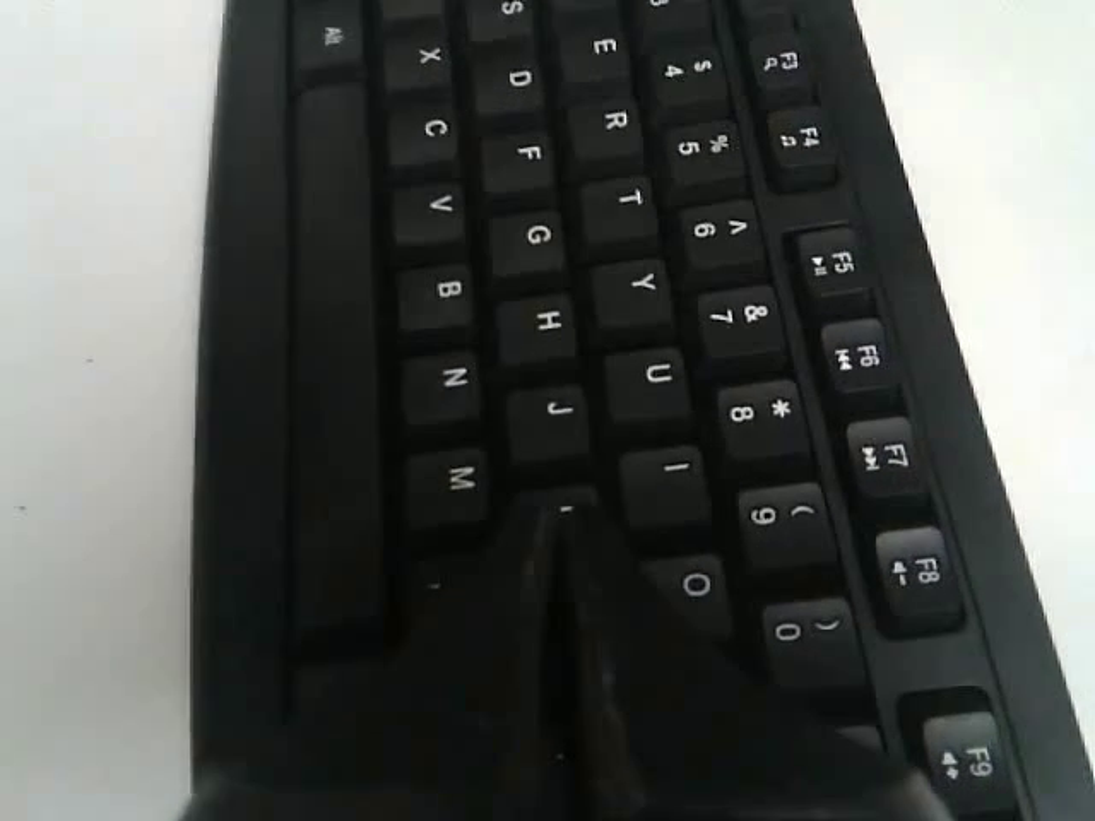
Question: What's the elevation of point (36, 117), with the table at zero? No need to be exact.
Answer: It's 0 centimetres up.

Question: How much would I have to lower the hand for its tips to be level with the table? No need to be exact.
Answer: I'd estimate 4 centimetres.

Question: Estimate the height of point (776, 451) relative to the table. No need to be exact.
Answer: It's 2 centimetres up.

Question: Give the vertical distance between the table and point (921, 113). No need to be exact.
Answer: Its height is 0 centimetres.

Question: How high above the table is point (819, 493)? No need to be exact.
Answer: It's 2 centimetres up.

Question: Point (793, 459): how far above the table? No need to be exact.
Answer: It's 2 centimetres up.

